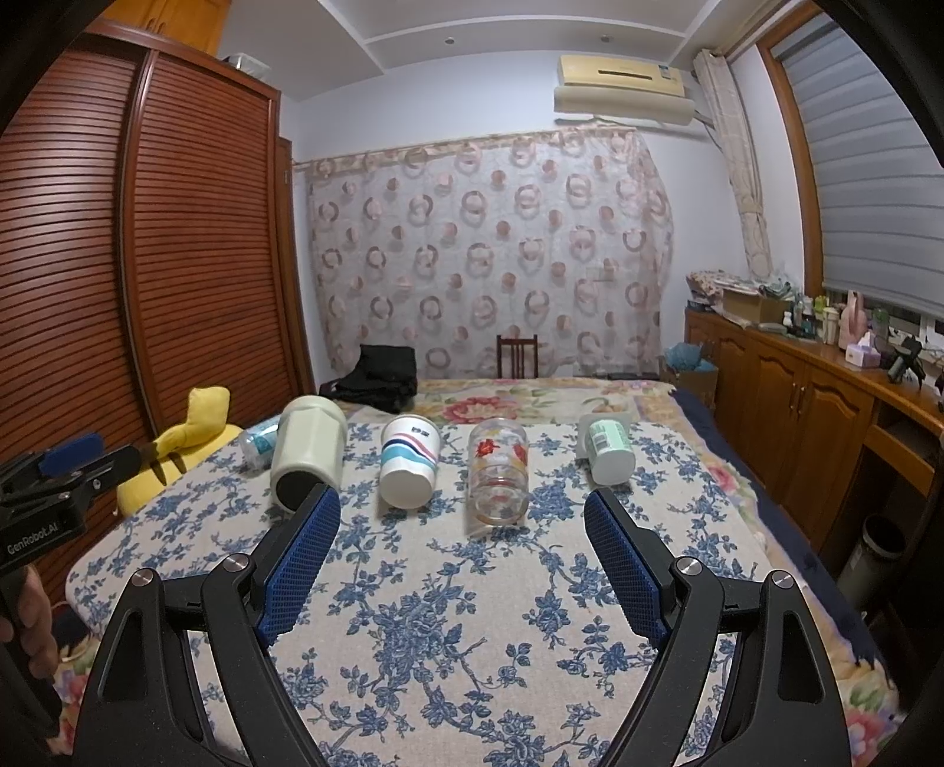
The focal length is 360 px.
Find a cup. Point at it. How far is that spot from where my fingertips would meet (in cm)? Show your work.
Where the fingertips would meet: at (465, 491), depth ≈ 12.9 cm
Cup: at (411, 438), depth ≈ 36.0 cm
Forward = object depth − fingertip depth = 36.0 − 12.9 = 23.1 cm
Right of the fingertips ≈ -5.2 cm
Down from the fingertips ≈ 1.0 cm
Distance = √(forward² + right² + down²) = √(23.1² + (-5.2)² + 1.0²) = 23.7 cm
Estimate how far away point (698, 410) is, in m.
1.078
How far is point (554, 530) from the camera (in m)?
0.294
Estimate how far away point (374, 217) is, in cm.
202.6
